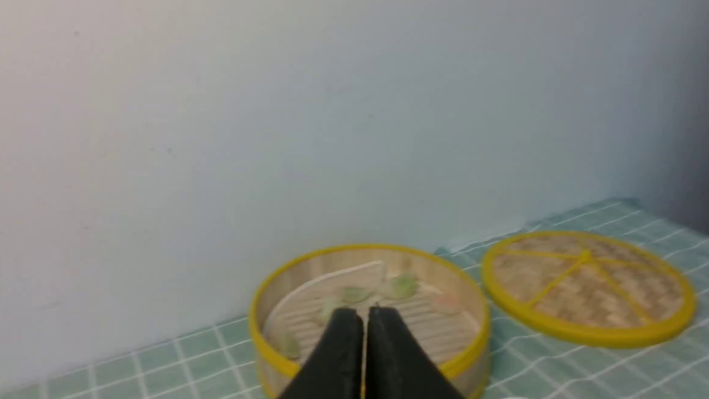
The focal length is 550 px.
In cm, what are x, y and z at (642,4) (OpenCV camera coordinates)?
(43.1, -29.2, 83.1)

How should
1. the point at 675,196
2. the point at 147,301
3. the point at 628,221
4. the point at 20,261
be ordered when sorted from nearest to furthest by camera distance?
1. the point at 20,261
2. the point at 147,301
3. the point at 628,221
4. the point at 675,196

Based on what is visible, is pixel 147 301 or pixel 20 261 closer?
pixel 20 261

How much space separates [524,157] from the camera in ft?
2.759

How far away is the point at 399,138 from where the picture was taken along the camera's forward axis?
706 mm

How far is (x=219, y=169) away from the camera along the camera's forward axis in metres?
0.593

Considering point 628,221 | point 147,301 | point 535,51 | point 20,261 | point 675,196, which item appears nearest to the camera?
point 20,261

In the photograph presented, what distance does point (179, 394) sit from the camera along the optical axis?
22.67 inches

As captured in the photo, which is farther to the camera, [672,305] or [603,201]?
[603,201]

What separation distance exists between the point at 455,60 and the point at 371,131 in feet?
0.472

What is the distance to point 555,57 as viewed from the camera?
2.584 feet

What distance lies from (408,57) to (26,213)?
43.9 cm

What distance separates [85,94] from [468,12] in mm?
447

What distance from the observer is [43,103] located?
47.4 cm

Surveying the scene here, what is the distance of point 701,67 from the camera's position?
0.972 meters

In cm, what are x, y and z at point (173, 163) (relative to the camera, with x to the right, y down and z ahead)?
(-18.6, -3.7, 56.2)

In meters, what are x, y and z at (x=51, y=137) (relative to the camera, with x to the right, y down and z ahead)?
(-0.269, -0.055, 0.489)

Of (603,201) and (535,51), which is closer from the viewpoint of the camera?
(535,51)

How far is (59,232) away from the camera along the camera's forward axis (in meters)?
0.533

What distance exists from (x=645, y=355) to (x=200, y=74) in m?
0.571

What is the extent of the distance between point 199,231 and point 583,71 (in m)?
0.602

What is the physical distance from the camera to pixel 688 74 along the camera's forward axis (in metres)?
0.960

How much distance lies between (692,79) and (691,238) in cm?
29.0
